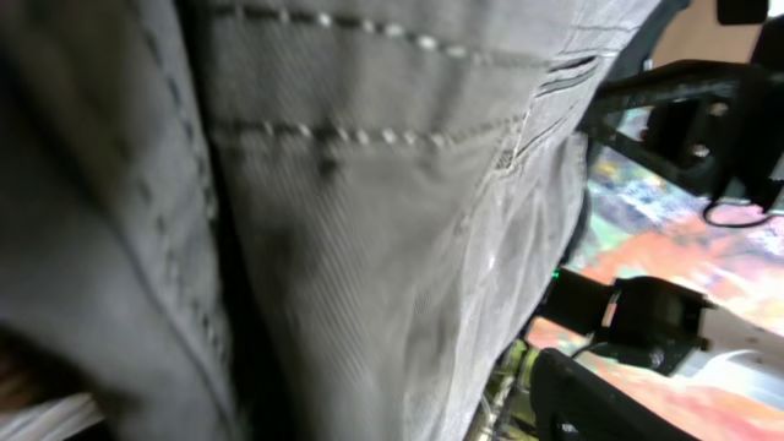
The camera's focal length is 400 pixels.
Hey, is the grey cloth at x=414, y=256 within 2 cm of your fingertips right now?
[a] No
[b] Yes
[a]

